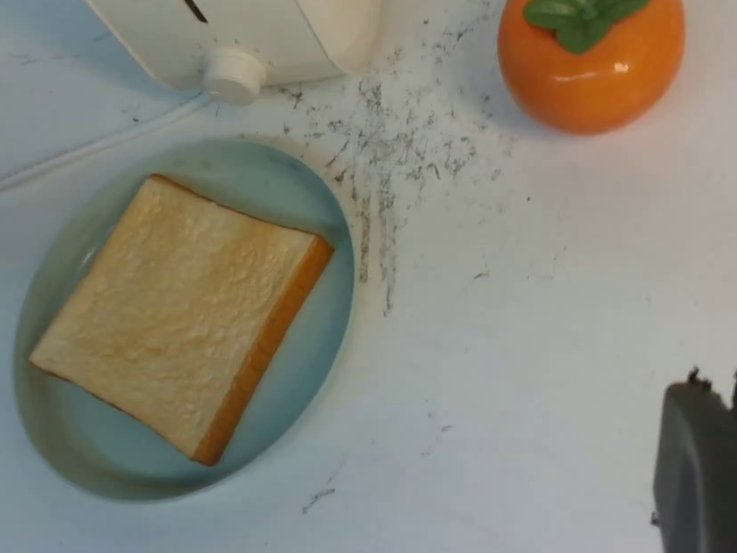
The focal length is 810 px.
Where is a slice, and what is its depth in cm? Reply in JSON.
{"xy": [168, 328], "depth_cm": 40.1}
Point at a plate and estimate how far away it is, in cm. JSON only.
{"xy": [101, 448], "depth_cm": 40.1}
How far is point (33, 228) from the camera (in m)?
0.491
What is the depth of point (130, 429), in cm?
40.1
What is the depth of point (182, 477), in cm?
38.0
